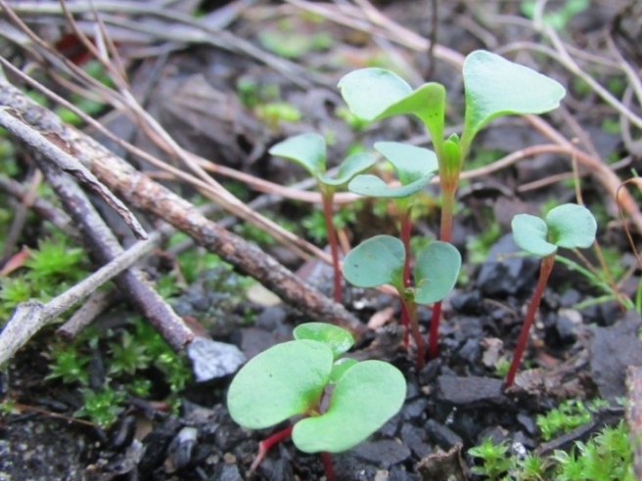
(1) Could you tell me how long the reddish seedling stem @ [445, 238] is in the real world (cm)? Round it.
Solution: 2 cm
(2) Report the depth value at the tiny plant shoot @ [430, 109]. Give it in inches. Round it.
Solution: 4 in
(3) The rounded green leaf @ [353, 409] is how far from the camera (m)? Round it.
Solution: 0.08 m
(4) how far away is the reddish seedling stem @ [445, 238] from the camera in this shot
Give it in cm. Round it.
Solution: 10 cm
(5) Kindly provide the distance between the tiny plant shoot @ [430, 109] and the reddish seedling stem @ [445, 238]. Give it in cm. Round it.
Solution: 2 cm
